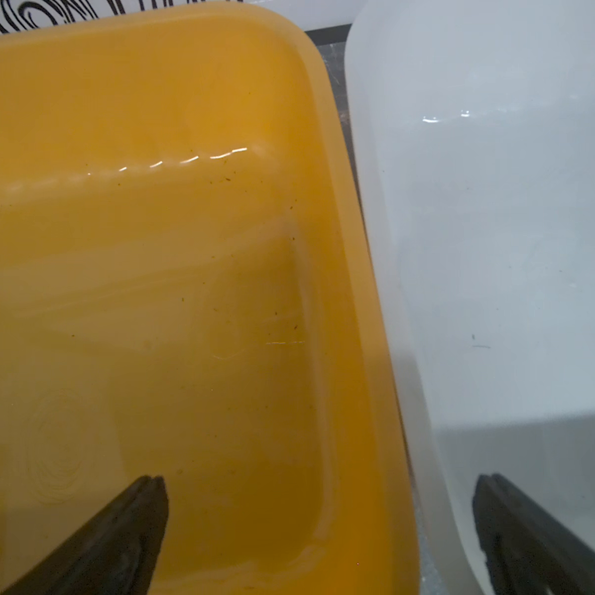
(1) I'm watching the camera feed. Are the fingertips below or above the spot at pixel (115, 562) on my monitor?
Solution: above
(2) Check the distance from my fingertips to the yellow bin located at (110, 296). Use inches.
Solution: 6.1in
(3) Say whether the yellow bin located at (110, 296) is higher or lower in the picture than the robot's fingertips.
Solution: higher
